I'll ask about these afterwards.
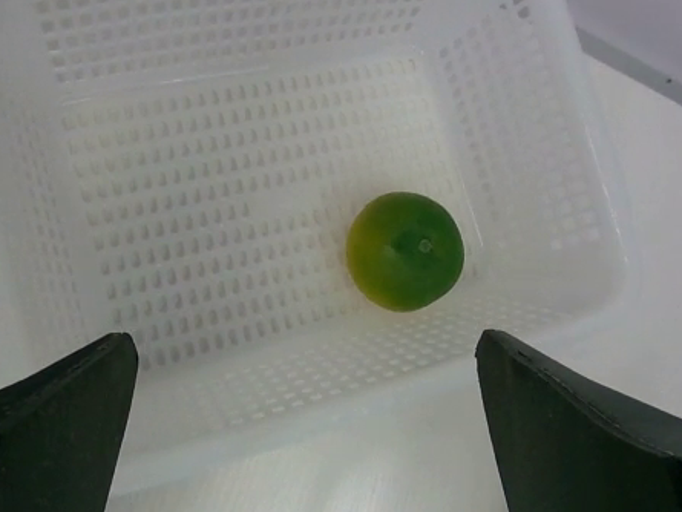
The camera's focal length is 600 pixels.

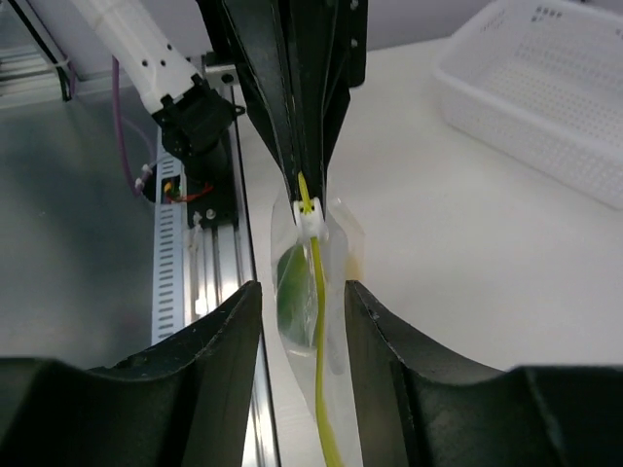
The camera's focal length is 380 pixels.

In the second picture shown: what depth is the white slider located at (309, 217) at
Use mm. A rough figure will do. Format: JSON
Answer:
{"value_mm": 142}
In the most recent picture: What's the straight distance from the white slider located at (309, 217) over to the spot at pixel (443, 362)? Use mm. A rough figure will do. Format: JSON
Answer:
{"value_mm": 80}
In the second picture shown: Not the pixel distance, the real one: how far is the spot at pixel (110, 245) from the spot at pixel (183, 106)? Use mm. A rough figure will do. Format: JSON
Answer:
{"value_mm": 224}
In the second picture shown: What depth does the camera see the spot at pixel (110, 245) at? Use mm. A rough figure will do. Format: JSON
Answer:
{"value_mm": 524}
